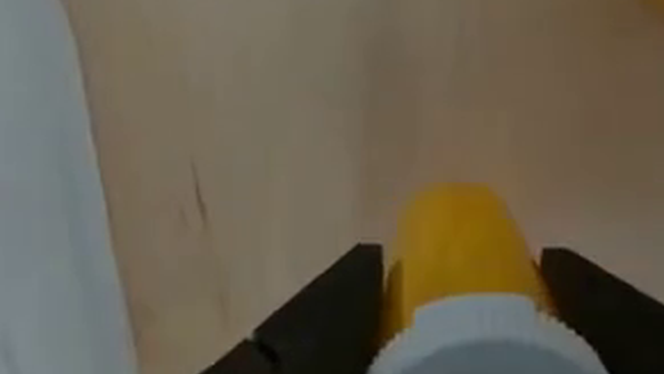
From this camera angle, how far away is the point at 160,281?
6.45 inches

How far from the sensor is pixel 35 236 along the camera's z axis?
6.33 inches

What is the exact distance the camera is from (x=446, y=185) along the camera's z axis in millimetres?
139

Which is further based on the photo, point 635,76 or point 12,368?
point 12,368

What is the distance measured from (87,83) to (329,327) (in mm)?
95

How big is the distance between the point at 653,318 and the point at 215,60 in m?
0.098

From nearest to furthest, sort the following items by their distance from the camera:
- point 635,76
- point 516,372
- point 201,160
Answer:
1. point 516,372
2. point 635,76
3. point 201,160

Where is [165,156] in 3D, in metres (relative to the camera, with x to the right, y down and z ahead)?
(-0.034, -0.006, 0.155)

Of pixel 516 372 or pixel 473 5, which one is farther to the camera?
pixel 473 5

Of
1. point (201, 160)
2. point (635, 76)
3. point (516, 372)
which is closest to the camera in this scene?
point (516, 372)

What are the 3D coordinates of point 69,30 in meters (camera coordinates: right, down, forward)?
(-0.052, -0.031, 0.151)

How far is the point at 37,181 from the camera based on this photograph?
0.158 m

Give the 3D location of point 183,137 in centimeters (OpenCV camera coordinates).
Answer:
(-3.0, -1.0, 15.3)

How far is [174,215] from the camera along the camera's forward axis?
15.9cm

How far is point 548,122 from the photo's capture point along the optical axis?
5.46 inches

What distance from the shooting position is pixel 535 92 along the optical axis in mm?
138

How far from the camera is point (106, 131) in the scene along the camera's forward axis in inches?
6.13

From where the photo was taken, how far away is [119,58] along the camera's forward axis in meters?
0.151

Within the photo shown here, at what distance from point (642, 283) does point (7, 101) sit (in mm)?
133

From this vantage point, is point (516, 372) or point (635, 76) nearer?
point (516, 372)

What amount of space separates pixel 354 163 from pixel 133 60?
4.9 cm

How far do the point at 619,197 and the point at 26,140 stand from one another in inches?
4.71

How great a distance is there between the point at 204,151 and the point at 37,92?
0.035m
